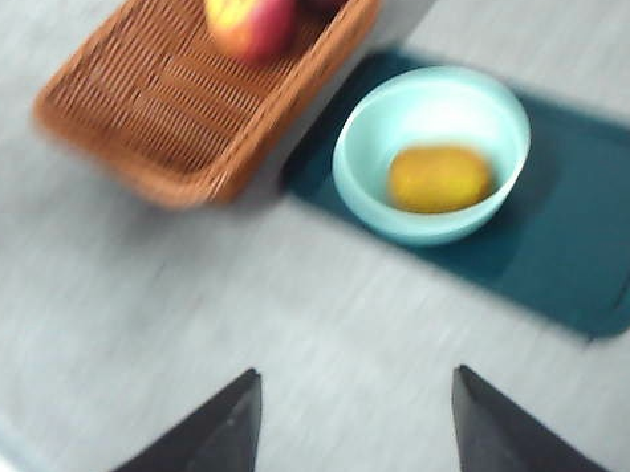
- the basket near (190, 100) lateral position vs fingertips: left 14.0 centimetres
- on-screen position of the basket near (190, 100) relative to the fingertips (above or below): above
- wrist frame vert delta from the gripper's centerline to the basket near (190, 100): up 0.1 centimetres
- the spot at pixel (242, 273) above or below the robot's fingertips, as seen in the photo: above
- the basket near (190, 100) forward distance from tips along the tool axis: 41.8 centimetres
